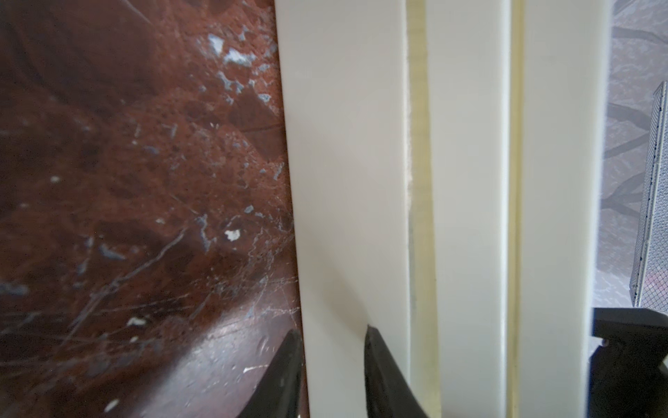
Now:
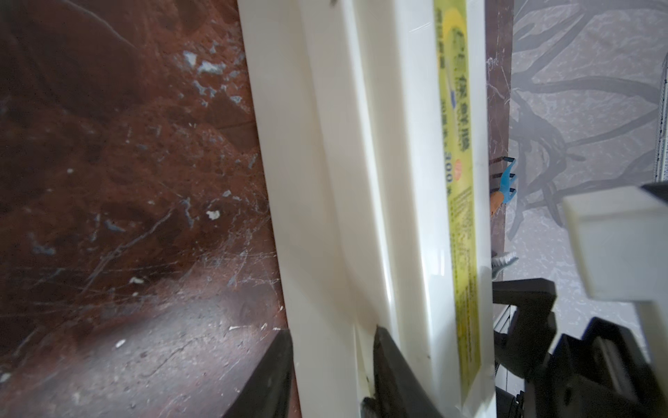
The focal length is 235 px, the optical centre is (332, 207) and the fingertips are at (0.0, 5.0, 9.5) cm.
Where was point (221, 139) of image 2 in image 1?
[246, 144]
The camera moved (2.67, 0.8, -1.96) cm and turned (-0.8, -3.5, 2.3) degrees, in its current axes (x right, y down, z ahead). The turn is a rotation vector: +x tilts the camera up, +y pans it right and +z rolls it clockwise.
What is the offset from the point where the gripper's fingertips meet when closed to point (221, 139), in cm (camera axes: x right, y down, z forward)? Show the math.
Same point in image 1: (246, 144)
Lens distortion: small
With the camera's turn undone = (246, 144) rotated by (0.8, 3.5, -2.3) degrees = (259, 145)
Disparity in x = 259 - 221 = 38 px
Pixels from centre = 259 - 332 = -73 px
Depth = (focal length * move right - pixels from centre * move ahead) / disparity = (235 * 2.67 - (-73) * (-1.96)) / 38 = (627.45 - 143.08) / 38 = 484.37 / 38 = 12.7 cm
Right of the camera: about -6.0 cm
Down from the camera: about -3.5 cm
From the fingertips = (right, down, depth) - fingertips = (-6.0, -3.5, 12.7) - (0.0, 5.0, 9.5) = (-6.0, -8.5, 3.2) cm
If I closed now, would that point be between the fingertips? no
